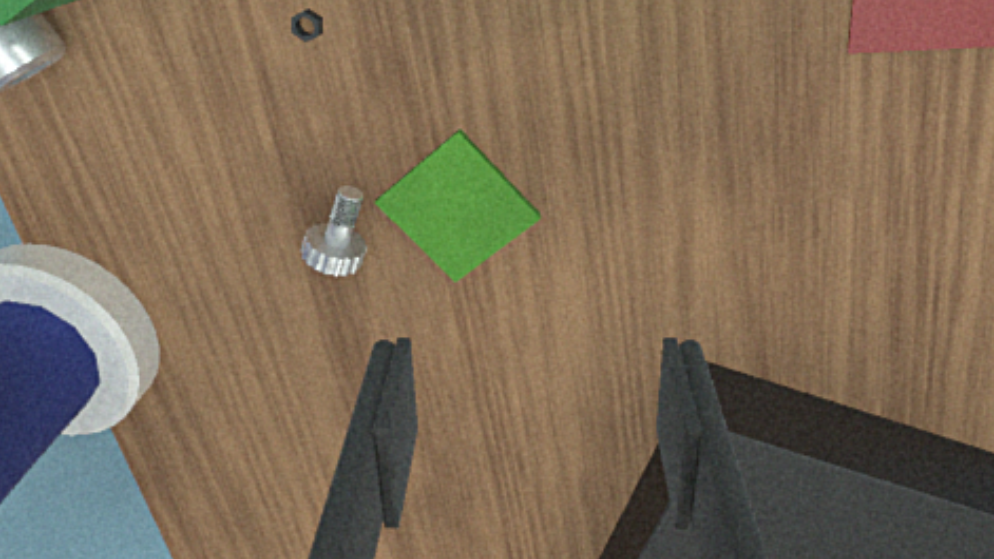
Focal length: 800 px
(1) Along the approach vector, what's the offset from the TCP to the tile near (459, 207)? Tell me briefly.
Solution: 17.3 cm more.
(2) The tile near (459, 207) — left of the gripper or not? True or false?
Solution: True.
(3) gripper axis vs the bolt near (336, 237): inside 5 cm? True or false?
Solution: False.
(4) fingertips to the nut near (300, 30) under 40 cm? True or false?
Solution: True.
(5) fingertips to the bolt near (336, 237), forward component along the tool axis only? Tell me briefly.
Solution: About 16.5 cm.
(6) Distance from the jaw tips to the box near (927, 515) along the approach axis? Tell me briefly.
Solution: Something like 11.9 cm.
(7) In the image from the wrist camera, what shift lines the gripper up on the box near (927, 515)? Reply in plain English.
Solution: 14.7 cm to the right and 15.5 cm down to line up with the box near (927, 515).
